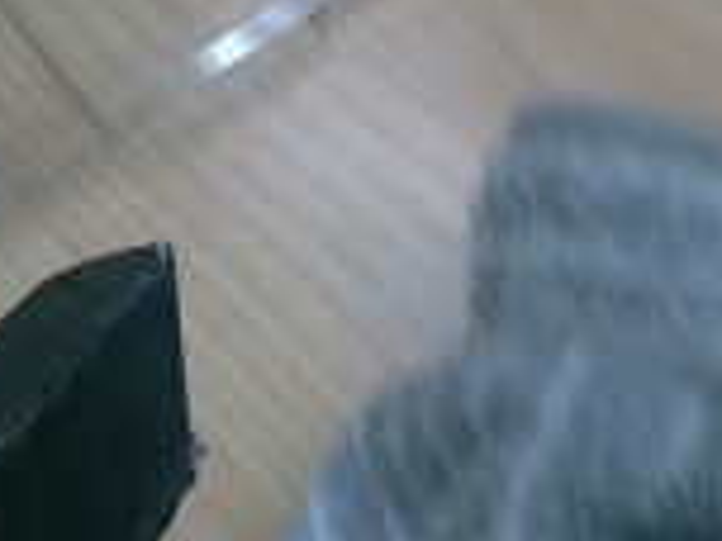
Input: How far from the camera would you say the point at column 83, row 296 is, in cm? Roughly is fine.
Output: 9 cm
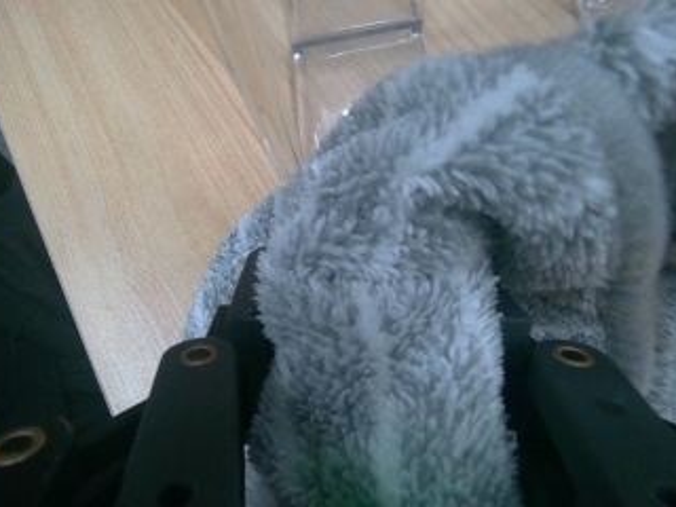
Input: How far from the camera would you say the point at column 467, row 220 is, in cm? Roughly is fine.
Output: 8 cm
